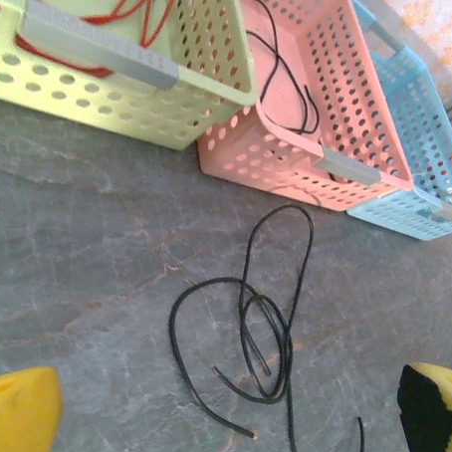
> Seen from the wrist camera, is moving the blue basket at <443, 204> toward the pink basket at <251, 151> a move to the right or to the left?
left
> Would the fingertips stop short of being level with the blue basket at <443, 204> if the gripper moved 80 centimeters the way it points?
no
